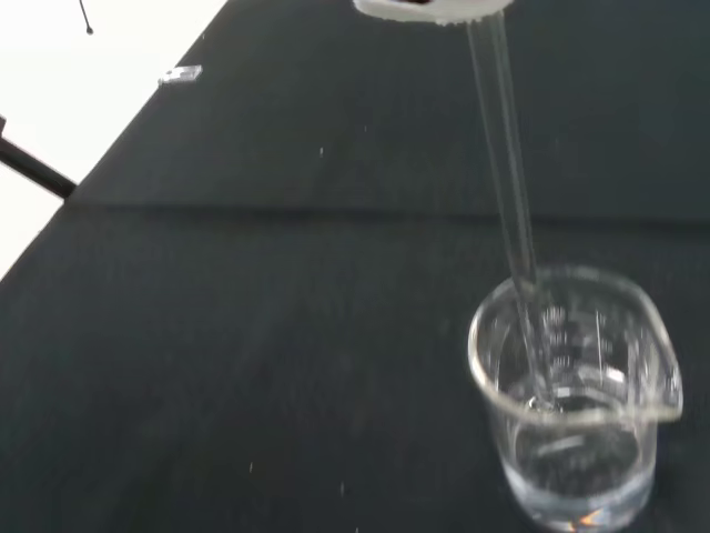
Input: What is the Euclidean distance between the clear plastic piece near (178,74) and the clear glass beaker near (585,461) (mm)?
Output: About 567mm.
